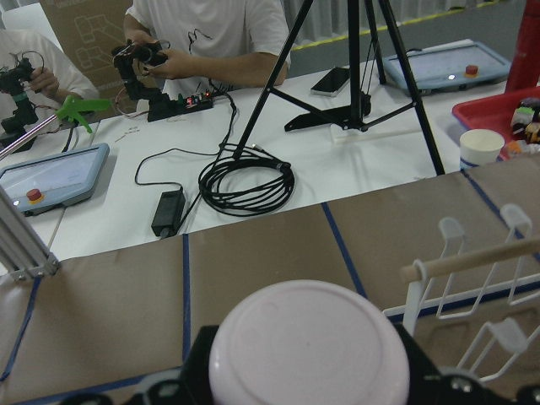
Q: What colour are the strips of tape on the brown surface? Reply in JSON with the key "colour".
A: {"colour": "blue"}
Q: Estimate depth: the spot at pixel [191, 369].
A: Around 0.120 meters.
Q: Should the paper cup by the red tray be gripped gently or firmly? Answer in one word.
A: Gently
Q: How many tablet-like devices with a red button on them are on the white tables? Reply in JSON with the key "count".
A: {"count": 2}
